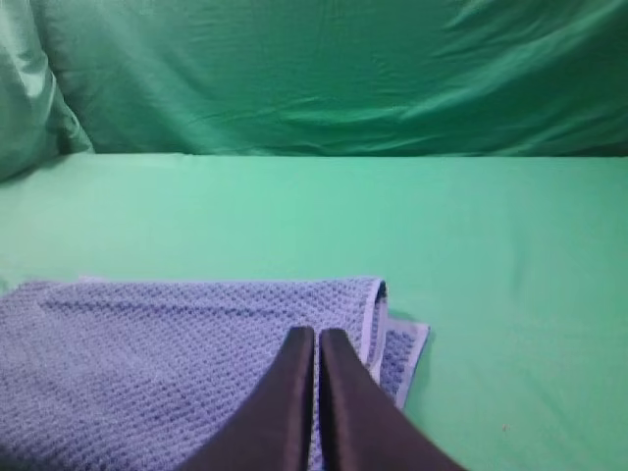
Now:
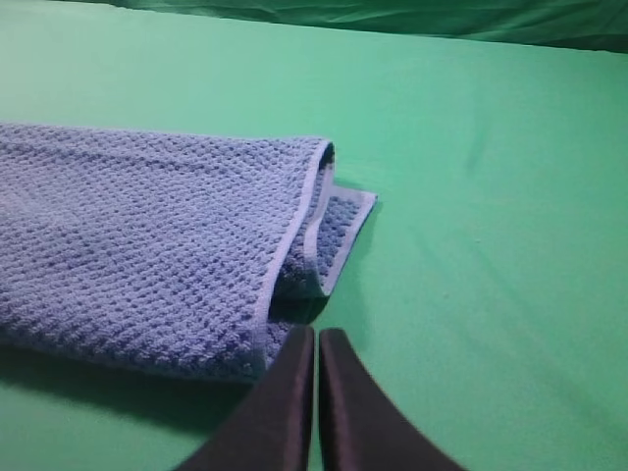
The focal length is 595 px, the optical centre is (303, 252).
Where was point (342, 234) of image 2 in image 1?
[402, 369]
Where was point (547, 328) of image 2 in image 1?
[601, 455]
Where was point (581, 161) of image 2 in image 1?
[618, 278]
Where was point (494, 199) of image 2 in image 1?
[539, 323]
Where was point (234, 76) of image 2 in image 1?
[288, 214]
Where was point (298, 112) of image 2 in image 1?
[349, 246]
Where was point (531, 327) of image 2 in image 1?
[587, 455]
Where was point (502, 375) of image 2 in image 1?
out of view
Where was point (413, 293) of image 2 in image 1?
[473, 426]
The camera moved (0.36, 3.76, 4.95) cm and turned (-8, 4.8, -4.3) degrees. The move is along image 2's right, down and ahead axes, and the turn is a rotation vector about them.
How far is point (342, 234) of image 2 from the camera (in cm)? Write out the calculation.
Same point in image 1: (402, 369)
Lens distortion: small
Corrected for the turn = (402, 369) rotated by (8, -4.8, 4.3) degrees = (344, 289)
Disparity in y = 289 - 234 = 55 px
Pixels from centre = 289 - 252 = 37 px
Depth = (focal length * move down - pixels from centre * move ahead) / disparity = (595 * 3.76 - 37 * 4.95) / 55 = (2237.2 - 183.15) / 55 = 2054.05 / 55 = 37.3 cm
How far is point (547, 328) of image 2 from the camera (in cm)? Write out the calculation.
Same point in image 1: (601, 455)
Lens distortion: small
Corrected for the turn = (601, 455) rotated by (8, -4.8, 4.3) degrees = (520, 379)
Disparity in y = 379 - 328 = 51 px
Pixels from centre = 379 - 252 = 127 px
Depth = (focal length * move down - pixels from centre * move ahead) / disparity = (595 * 3.76 - 127 * 4.95) / 51 = (2237.2 - 628.65) / 51 = 1608.55 / 51 = 31.5 cm
